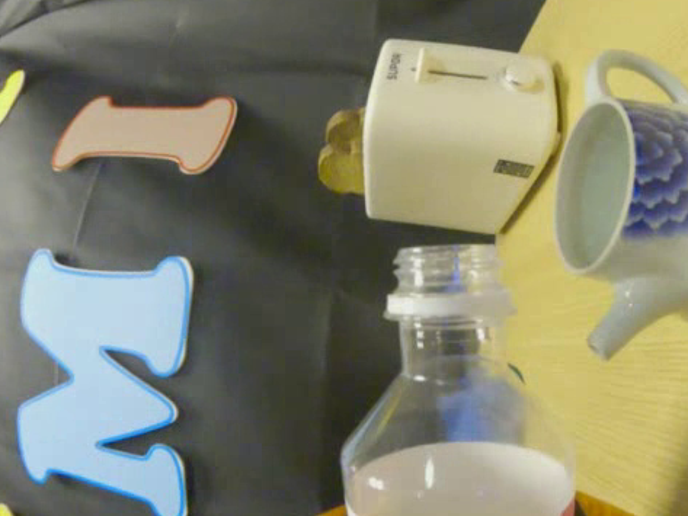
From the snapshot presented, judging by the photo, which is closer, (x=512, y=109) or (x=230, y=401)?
(x=512, y=109)

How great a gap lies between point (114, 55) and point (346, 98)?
49.6cm

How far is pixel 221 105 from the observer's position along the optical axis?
0.658 m

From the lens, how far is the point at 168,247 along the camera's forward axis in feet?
1.943

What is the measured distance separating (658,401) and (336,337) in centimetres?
39.7

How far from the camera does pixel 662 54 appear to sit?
0.192 m

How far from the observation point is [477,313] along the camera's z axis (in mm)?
106

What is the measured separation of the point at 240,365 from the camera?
1.771 ft

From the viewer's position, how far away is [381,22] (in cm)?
60.9

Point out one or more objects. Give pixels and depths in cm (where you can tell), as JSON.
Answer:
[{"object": "toaster", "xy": [456, 131], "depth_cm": 34.7}, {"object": "lidless teapot", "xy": [682, 194]}]

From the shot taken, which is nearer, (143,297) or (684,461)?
(684,461)

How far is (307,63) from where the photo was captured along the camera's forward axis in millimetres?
655

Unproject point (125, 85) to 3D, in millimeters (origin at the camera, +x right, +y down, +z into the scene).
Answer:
(-397, -343, 701)

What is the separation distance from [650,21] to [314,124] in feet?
1.573

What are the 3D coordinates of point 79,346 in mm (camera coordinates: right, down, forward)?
(-380, 125, 567)

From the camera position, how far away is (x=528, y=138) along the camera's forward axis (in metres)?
0.339

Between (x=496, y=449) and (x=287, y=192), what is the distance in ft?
1.762

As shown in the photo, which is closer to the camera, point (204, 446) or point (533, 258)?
point (533, 258)
